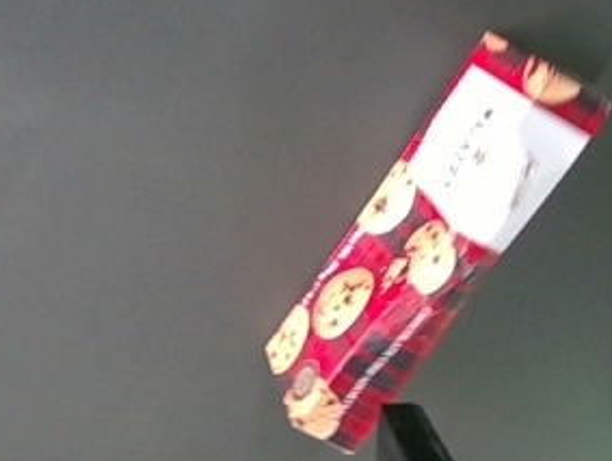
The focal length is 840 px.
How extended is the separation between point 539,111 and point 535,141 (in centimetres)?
1.5

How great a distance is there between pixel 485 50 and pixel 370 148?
0.282 feet

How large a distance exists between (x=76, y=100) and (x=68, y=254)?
9.7 cm

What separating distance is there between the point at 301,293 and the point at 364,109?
0.406ft

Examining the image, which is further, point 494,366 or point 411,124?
point 494,366

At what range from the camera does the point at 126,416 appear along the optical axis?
1.822ft

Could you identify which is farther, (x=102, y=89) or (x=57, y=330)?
(x=57, y=330)

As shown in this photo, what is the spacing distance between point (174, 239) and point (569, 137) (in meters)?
0.230

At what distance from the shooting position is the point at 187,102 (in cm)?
47.9

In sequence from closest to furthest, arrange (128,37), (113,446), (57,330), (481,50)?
(128,37) → (481,50) → (57,330) → (113,446)

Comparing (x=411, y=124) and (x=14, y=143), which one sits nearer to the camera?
(x=14, y=143)

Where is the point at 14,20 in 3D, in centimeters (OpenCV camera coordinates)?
(-16.2, -11.6, 44.2)

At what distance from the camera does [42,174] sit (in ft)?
1.574

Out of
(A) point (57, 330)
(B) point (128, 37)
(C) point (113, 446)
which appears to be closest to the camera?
(B) point (128, 37)

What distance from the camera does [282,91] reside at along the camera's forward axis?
487mm

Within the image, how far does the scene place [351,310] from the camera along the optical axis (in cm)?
48.2

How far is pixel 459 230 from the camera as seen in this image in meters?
0.444

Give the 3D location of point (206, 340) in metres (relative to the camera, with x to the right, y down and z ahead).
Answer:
(-0.065, 0.070, 0.543)

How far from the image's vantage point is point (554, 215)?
55.1cm

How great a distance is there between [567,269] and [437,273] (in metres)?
0.155

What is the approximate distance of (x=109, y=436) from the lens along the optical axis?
559mm

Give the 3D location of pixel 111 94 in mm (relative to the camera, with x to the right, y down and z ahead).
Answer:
(-112, -78, 469)

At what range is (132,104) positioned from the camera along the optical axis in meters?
0.473
